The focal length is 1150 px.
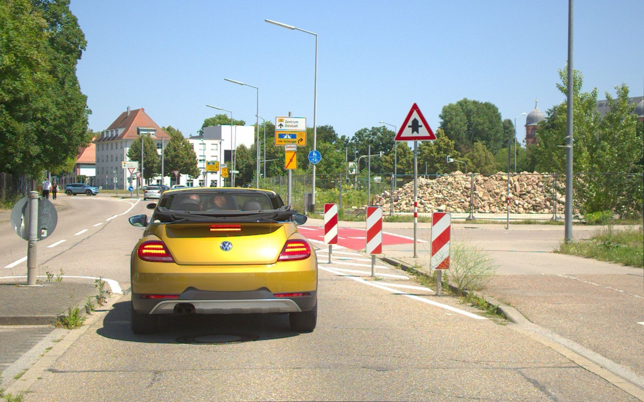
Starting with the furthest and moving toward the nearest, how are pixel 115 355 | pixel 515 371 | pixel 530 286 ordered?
pixel 530 286 > pixel 115 355 > pixel 515 371

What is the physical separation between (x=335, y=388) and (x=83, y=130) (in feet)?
189

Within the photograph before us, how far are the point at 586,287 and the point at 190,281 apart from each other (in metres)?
7.26

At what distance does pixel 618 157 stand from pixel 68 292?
1369 inches

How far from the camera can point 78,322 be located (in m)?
11.7

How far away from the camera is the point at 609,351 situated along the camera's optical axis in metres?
10.2

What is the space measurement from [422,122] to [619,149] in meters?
25.6

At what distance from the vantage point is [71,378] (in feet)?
29.1

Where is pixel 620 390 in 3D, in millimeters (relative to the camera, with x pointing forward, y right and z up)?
(8372, 2185, -1405)

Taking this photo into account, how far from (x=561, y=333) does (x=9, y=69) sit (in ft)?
95.0

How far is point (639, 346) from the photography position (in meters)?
10.4

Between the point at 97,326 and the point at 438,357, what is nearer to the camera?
the point at 438,357

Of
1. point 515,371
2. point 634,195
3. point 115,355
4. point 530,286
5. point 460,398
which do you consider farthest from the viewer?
point 634,195

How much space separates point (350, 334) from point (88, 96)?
55.2m

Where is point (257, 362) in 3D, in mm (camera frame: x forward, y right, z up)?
(9583, -517, -1375)

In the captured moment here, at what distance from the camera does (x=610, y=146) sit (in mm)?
46494

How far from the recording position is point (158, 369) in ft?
30.3

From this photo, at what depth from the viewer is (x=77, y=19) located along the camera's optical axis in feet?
217

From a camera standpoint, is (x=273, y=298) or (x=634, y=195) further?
(x=634, y=195)

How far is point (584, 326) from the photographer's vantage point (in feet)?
38.9

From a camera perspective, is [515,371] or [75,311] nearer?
[515,371]

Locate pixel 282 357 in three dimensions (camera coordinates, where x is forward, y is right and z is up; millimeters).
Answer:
(9880, -319, -1378)

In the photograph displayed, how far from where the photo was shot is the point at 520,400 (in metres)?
7.99
